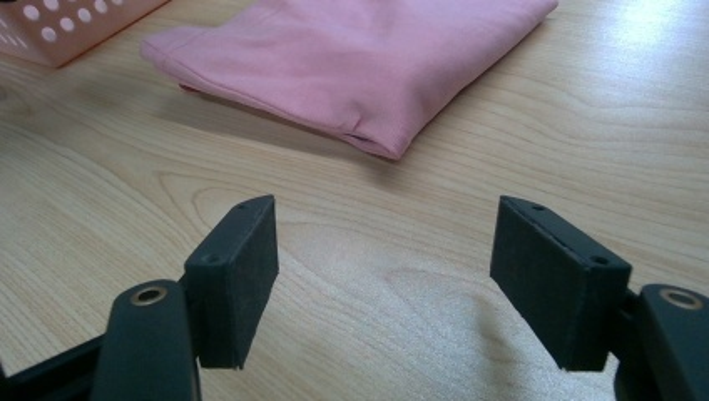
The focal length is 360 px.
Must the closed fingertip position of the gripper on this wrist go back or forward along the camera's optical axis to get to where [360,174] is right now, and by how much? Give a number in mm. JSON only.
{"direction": "forward", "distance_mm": 50}

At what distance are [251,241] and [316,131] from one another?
0.116 m

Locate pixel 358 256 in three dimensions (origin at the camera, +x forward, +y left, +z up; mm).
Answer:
(137, -2, -21)

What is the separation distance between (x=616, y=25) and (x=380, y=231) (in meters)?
0.190

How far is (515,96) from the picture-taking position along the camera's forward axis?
18.1cm

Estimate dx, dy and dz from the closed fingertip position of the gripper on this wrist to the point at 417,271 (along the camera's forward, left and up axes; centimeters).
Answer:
(1.7, -1.4, -1.9)

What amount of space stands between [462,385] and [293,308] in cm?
6.0

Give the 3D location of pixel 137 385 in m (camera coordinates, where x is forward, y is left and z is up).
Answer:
(0.047, 0.028, -0.024)

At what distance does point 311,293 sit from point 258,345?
24 mm

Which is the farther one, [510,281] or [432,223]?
[432,223]

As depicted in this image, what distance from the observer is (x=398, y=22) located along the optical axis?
0.182 meters

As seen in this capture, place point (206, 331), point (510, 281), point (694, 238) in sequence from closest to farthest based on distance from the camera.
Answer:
point (206, 331) → point (510, 281) → point (694, 238)

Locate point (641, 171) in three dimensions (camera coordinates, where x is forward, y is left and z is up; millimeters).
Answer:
(142, -113, 11)

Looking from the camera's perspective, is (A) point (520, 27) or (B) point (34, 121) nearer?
(A) point (520, 27)

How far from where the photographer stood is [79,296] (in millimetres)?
144

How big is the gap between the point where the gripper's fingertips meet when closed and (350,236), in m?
0.033

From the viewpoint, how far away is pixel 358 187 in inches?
6.23

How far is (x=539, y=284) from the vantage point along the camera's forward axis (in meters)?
0.079

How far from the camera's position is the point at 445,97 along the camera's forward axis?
0.545 ft

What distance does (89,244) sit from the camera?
6.30 inches

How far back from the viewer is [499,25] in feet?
0.608

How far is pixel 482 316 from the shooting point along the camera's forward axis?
0.382 feet

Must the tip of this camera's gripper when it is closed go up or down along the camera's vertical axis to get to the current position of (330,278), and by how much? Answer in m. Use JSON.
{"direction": "down", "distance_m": 0.022}

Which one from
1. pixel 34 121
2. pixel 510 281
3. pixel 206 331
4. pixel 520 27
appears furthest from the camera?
pixel 34 121

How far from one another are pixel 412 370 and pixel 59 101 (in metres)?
0.283
